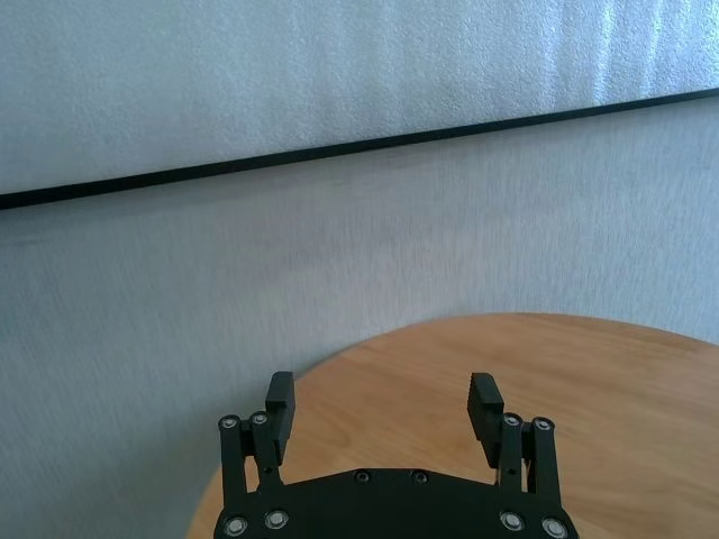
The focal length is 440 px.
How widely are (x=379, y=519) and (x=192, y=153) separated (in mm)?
360

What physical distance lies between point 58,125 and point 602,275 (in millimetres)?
757

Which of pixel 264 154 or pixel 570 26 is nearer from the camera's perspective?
pixel 264 154

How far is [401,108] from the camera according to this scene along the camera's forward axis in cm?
46.2

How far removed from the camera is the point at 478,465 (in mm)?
369

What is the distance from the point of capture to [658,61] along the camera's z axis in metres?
0.588

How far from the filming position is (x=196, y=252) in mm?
446

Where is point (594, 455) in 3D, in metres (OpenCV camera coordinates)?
(0.201, 0.151, 0.365)

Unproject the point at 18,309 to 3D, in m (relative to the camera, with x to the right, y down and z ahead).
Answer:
(-0.306, 0.032, 0.398)

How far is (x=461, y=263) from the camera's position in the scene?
593mm

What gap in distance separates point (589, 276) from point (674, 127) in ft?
0.860

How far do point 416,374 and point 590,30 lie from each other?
460 millimetres

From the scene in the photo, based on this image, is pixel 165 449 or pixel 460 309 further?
pixel 460 309

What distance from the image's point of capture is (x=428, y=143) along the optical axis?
0.513 metres

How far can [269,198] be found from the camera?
459 millimetres

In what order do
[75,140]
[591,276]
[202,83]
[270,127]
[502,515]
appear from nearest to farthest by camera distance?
[502,515]
[75,140]
[202,83]
[270,127]
[591,276]

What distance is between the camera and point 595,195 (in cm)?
65.7

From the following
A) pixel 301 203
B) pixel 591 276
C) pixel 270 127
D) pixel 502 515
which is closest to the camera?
pixel 502 515

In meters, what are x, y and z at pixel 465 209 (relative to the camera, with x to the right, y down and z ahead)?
(0.143, -0.083, 0.566)

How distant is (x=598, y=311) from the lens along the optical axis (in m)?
0.750

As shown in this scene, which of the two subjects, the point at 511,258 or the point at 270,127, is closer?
the point at 270,127

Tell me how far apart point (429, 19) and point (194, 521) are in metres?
0.505

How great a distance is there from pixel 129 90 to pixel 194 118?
5.2 cm
